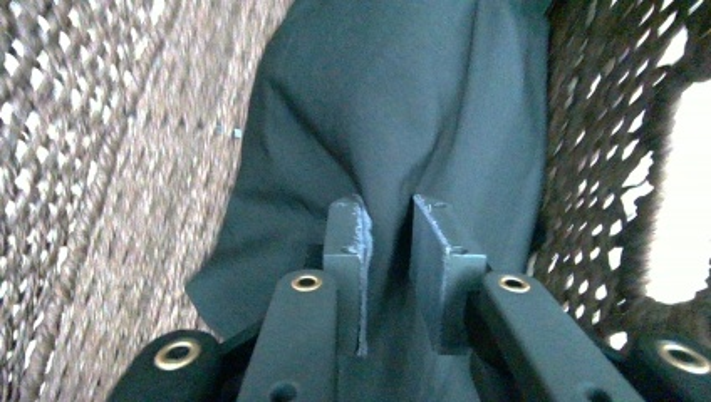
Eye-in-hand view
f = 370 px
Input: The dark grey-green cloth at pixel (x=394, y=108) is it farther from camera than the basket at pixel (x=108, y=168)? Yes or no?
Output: no
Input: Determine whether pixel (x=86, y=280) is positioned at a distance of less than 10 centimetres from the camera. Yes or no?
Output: no
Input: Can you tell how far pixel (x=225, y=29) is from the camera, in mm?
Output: 216 millimetres
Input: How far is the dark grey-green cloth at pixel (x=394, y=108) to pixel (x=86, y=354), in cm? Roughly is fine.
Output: 21 centimetres
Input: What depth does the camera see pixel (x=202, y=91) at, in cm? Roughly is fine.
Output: 21 centimetres
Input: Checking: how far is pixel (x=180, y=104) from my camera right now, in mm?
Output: 213 millimetres
